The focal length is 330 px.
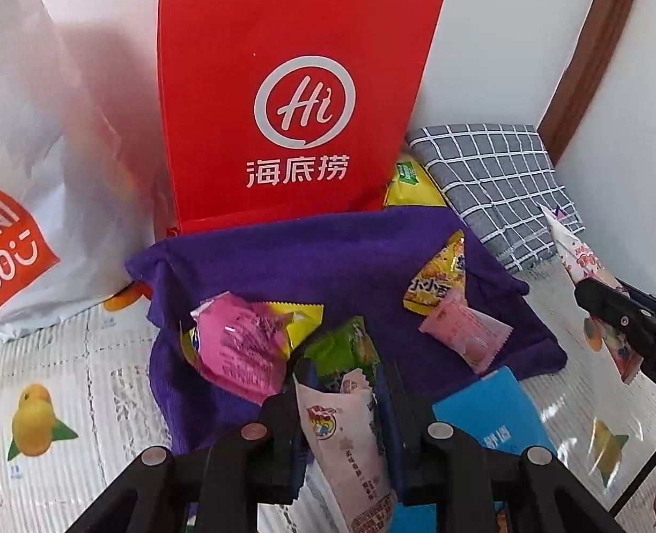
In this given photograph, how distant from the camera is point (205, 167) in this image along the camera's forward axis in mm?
250

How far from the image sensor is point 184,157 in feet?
0.765

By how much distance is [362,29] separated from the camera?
20.5cm

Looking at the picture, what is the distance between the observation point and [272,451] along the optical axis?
0.070 meters

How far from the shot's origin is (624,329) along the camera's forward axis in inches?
4.68

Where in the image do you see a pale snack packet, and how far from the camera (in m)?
(353, 460), 0.080 m

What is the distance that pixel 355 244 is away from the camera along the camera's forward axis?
353 mm

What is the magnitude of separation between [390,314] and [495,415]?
14.0cm

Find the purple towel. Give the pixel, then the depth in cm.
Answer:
[308, 256], 33.1 cm

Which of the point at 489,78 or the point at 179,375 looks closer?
the point at 179,375

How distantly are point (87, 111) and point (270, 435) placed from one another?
0.842ft

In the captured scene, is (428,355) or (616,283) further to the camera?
(428,355)

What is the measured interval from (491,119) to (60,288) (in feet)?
2.096

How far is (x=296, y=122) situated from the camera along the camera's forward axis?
25.1 cm

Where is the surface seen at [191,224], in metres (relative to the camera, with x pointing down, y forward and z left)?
(-0.040, 0.284, 0.126)

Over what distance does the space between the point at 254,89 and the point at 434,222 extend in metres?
0.253

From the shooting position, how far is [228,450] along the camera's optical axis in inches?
2.52

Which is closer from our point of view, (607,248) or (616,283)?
(616,283)

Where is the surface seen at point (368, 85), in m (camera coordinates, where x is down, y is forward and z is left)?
(-0.153, 0.247, -0.032)
